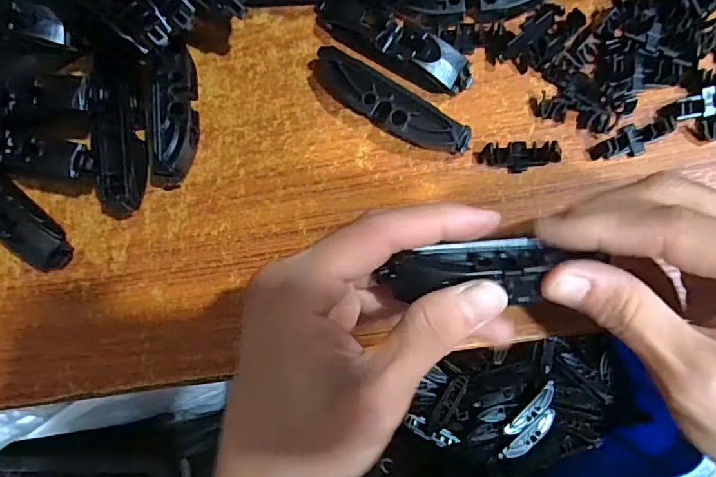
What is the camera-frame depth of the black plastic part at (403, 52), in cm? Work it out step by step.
Edge pixels: (321, 3), (470, 86)
Real span parallel to the image plane ≈ 7.9 cm
Apparent span = √((470 − 321)² + (86 − 3)²) = 171 px
Focal length ≈ 500 px
Depth = focal length × real span / apparent span = 500 × 7.9 / 171 = 23.1 cm
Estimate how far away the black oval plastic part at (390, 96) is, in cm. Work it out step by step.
Edge pixels: (315, 61), (465, 152)
Real span parallel to the image plane ≈ 8.1 cm
Apparent span = √((465 − 315)² + (152 − 61)²) = 175 px
Depth = focal length × real span / apparent span = 500 × 8.1 / 175 = 23.1 cm
